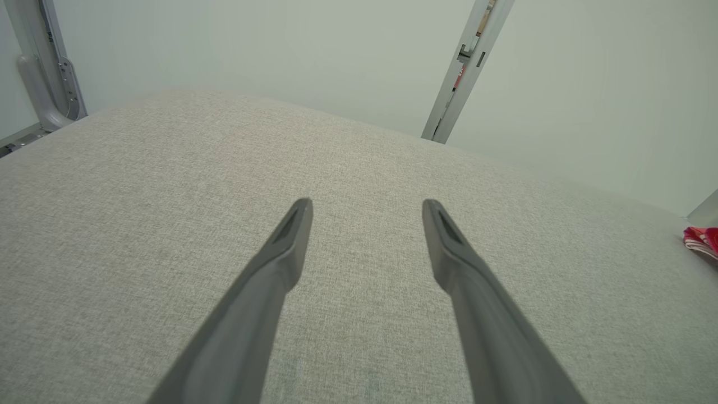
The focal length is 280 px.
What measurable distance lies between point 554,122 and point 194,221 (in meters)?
0.86

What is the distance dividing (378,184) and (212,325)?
249 mm

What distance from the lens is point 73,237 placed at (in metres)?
0.18

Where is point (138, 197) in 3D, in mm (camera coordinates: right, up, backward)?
(-177, -3, -213)

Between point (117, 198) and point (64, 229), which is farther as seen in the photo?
point (117, 198)

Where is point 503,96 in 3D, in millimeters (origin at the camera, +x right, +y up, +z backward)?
(370, 252, -694)

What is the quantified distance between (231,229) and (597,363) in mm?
297

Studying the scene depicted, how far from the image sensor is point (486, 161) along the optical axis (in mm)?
444

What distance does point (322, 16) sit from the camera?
23.94 inches

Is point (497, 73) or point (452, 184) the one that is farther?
point (497, 73)

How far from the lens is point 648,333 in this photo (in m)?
0.23

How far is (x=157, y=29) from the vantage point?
63.3 cm

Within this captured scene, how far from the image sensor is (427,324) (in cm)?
19.1

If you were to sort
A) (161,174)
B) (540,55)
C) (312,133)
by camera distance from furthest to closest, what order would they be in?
(540,55) → (312,133) → (161,174)

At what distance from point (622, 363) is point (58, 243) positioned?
16.58 inches

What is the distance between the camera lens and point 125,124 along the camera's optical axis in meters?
0.29

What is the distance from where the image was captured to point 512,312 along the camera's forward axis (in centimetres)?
6.3

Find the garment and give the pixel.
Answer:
(703,240)
